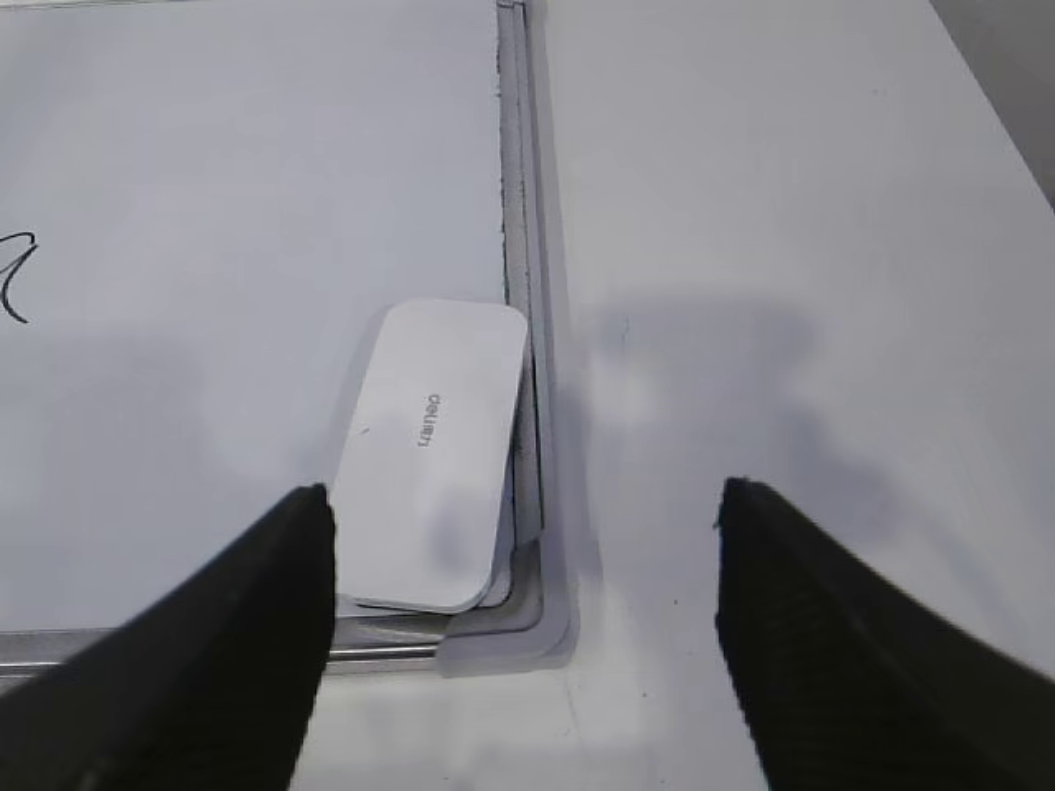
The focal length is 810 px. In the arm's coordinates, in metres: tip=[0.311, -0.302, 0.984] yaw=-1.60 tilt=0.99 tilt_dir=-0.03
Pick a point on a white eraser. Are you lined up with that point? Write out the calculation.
White eraser: at (432, 472)
Going straight down, the gripper lands at: (515, 729)
Error right in the image ≈ -0.029 m
Error up in the image ≈ 0.079 m
Image right, in the arm's axes = (cos(yaw), sin(yaw)) = (cos(-1.60), sin(-1.60)) = (-0.029, -1.000)
Image up, in the arm's axes = (-sin(yaw), cos(yaw)) = (1.000, -0.029)
Move = error right * image right + error up * image up = -0.029 * (-0.029, -1.000) + 0.079 * (1.000, -0.029) = (0.080, 0.027) m
Goal = tip + move = (0.311, -0.302) + (0.080, 0.027) = (0.391, -0.275) m
Distance to move = sqrt(0.080^2 + 0.027^2) = 0.084 m
Lined up (within 0.02 m)? 0.084 >= 0.02, so no
